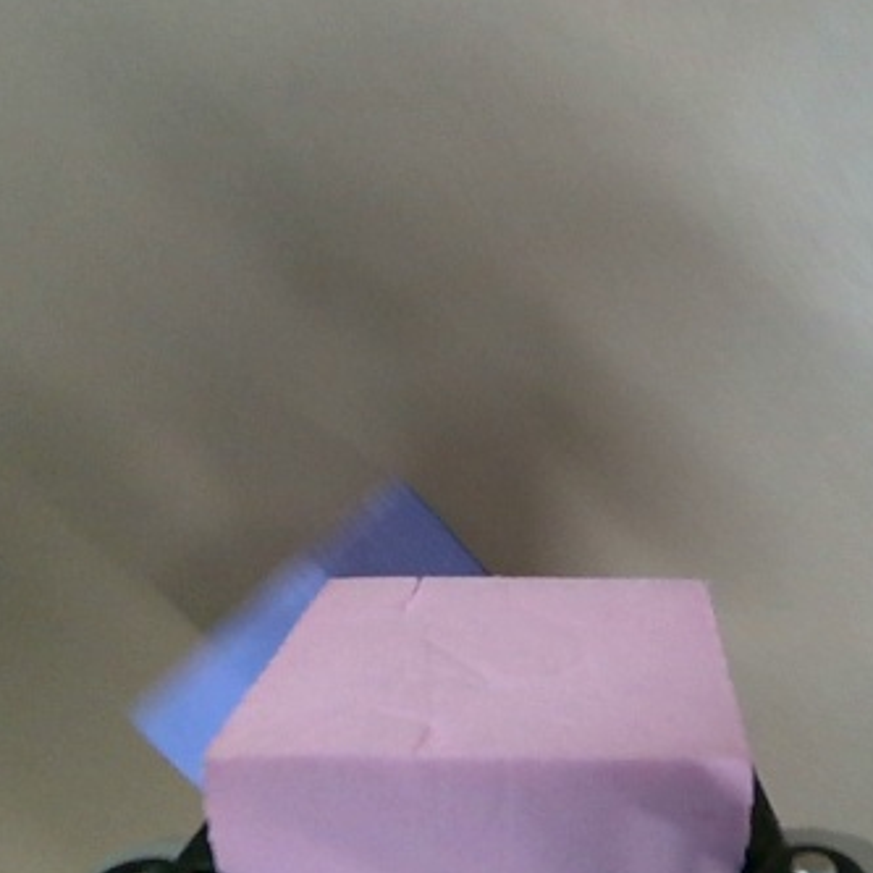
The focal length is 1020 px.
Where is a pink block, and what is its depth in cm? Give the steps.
Location: (481, 782)
Opposite edges: (208, 799), (751, 799)
Size in pixels = 751 - 208 = 543 px
True size ~ 5.9 cm
Depth = focal length * true size / size in pixels = 1020 * 5.9 / 543 = 11.1 cm
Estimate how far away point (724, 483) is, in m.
0.252
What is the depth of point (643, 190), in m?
0.241
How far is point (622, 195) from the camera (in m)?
0.242
